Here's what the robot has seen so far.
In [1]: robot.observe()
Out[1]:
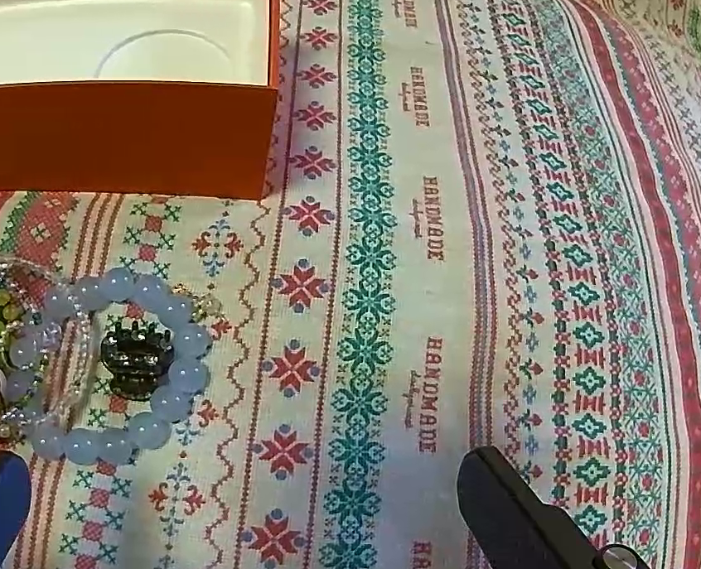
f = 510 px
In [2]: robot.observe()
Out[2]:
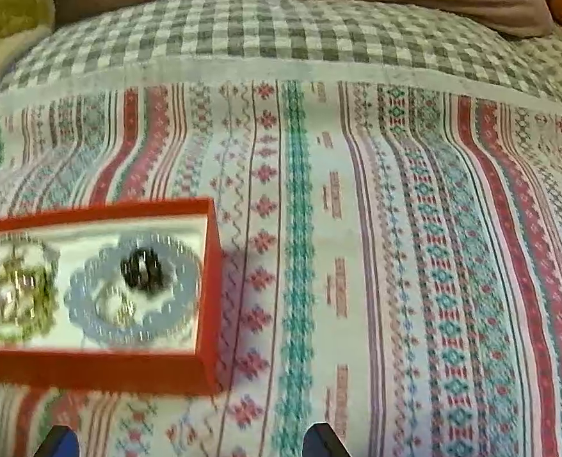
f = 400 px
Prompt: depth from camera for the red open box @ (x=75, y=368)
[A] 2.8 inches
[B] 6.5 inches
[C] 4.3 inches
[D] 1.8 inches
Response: [B]

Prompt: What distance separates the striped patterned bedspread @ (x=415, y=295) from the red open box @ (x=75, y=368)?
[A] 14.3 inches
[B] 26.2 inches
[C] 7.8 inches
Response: [C]

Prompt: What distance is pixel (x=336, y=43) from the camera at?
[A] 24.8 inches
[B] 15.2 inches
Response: [B]

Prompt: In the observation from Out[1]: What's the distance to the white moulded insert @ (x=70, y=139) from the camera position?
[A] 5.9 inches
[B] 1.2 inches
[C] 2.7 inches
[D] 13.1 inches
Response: [A]

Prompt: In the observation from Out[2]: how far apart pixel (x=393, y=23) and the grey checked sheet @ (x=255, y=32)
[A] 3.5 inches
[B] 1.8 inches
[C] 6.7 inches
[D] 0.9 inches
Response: [C]

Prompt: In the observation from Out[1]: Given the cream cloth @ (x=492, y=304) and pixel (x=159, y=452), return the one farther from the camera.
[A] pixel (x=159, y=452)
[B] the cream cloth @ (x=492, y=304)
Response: [B]

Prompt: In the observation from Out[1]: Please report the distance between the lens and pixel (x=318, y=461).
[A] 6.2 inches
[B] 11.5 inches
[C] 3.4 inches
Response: [A]

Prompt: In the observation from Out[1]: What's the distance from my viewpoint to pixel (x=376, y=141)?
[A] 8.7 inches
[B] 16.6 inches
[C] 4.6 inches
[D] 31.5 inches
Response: [A]

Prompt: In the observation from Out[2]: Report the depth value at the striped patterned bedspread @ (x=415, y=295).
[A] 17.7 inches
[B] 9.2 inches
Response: [B]

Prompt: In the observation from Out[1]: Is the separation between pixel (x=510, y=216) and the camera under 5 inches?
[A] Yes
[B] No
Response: [B]

